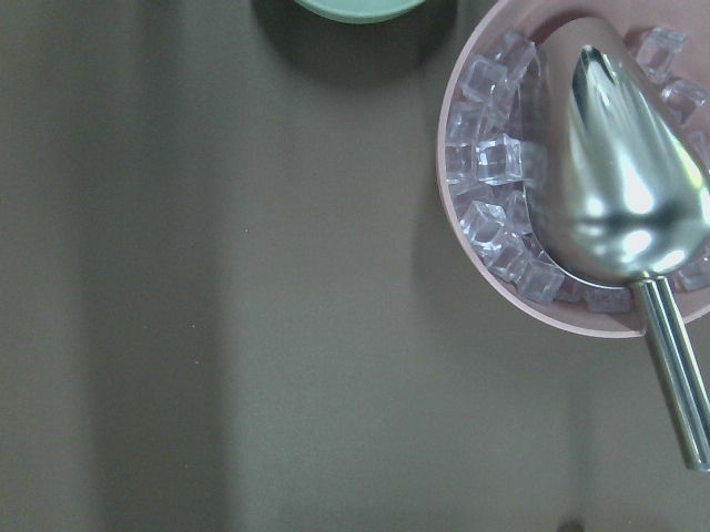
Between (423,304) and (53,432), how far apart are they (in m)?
0.27

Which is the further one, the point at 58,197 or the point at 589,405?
the point at 589,405

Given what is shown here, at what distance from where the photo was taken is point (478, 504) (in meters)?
0.38

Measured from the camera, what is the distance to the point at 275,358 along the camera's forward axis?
356mm

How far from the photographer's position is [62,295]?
0.34 m

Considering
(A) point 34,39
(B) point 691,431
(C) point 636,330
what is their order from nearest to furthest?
1. (B) point 691,431
2. (C) point 636,330
3. (A) point 34,39

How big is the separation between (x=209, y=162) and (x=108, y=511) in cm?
25.3

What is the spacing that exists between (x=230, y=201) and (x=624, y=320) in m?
0.25

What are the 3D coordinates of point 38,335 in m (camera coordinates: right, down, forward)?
(-0.213, 0.048, 0.343)

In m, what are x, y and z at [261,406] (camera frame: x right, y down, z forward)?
(-0.066, 0.099, 0.358)

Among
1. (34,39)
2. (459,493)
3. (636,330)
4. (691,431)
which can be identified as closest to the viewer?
(691,431)

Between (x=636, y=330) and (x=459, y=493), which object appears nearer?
(x=636, y=330)

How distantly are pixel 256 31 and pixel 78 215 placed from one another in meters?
0.17

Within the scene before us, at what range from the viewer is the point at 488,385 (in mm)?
368

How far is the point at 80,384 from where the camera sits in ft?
1.14

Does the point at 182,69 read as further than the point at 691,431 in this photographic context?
Yes

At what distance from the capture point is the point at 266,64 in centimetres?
33.8

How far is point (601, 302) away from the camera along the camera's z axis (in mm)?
301

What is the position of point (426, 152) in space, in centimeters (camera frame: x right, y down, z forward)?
(4.8, -7.7, 35.1)

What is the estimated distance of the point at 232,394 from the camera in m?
0.36

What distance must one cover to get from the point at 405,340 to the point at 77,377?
0.23m

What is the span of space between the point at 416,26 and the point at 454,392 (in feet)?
0.83

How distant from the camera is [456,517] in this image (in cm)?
37.5
